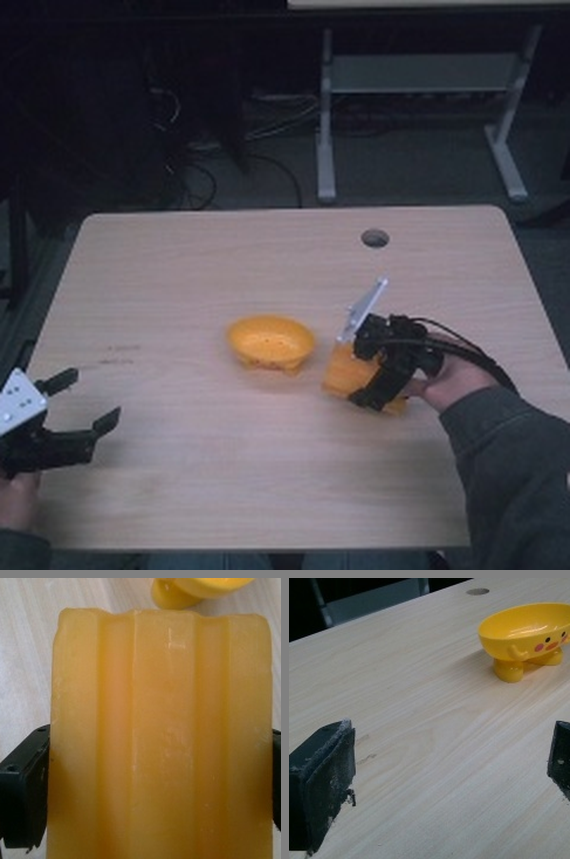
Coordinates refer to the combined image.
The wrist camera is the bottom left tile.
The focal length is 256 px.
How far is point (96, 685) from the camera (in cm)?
7.3
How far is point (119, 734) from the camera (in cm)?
7.2
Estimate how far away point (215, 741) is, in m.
0.07
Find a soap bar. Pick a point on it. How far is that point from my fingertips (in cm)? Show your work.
Where the fingertips would meet: pixel (149, 733), depth ~ 11.2 cm
Soap bar: pixel (162, 736), depth ~ 7.0 cm
Ahead = object depth - fingertip depth = 7.0 - 11.2 = -4.2 cm
Right of the fingertips ~ 0.0 cm
Down from the fingertips ~ -0.1 cm
Distance = sqrt(ahead**2 + right**2 + down**2) = sqrt((-4.2)**2 + 0.0**2 + (-0.1)**2) = 4.2 cm
